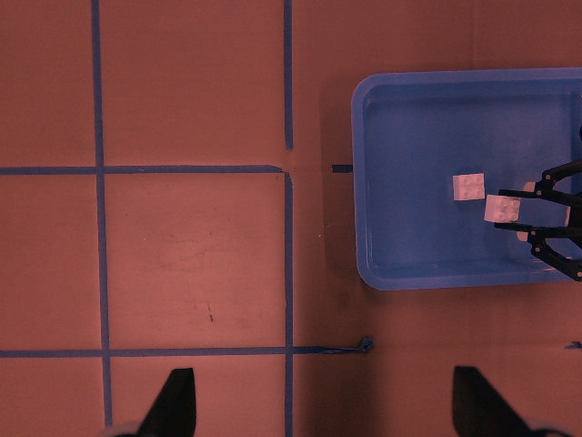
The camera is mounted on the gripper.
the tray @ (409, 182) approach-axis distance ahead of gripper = 16 in
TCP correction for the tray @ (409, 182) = Right 5 in / up 3 in
